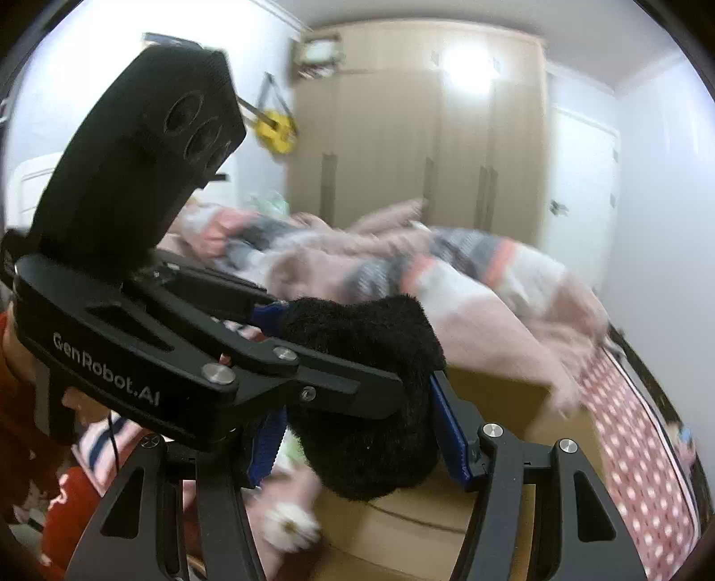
Q1. For the log: distance between the point at 554,305 and the point at 390,227, in meters? Just the number.
A1. 0.565

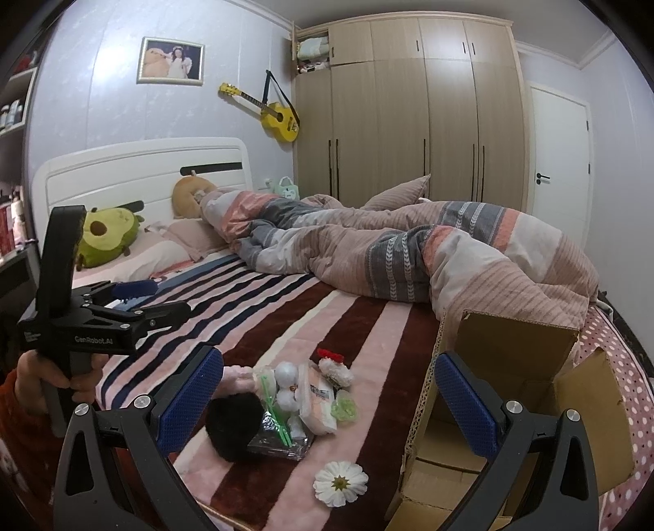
Q2. For the log: distance between the point at 157,413 and the point at 419,333, in meters? Just the number.
A2. 0.464

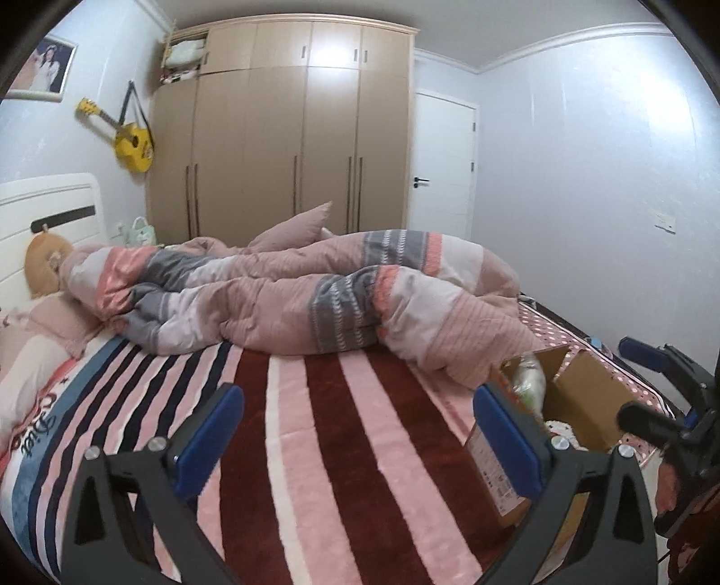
Q3. For the log: distance between the point at 540,212 and the point at 148,290, in meters? Just the number.
A3. 2.638

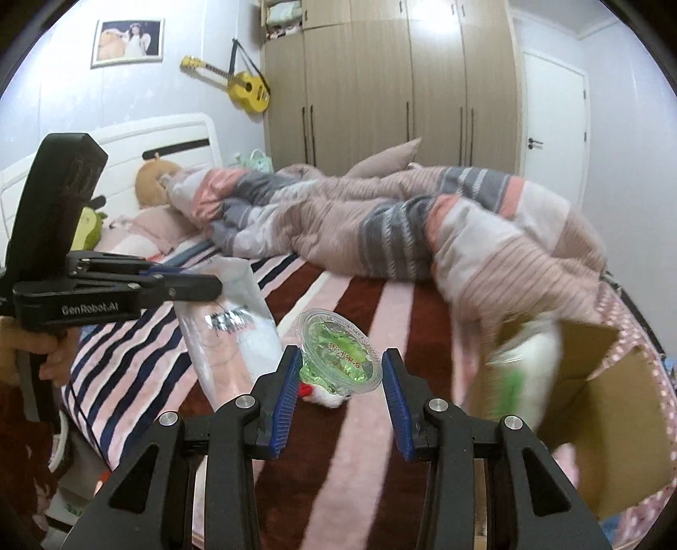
Q4. For the log: distance between the point at 532,190 and the point at 273,444, in meters? Just the number.
A4. 0.697

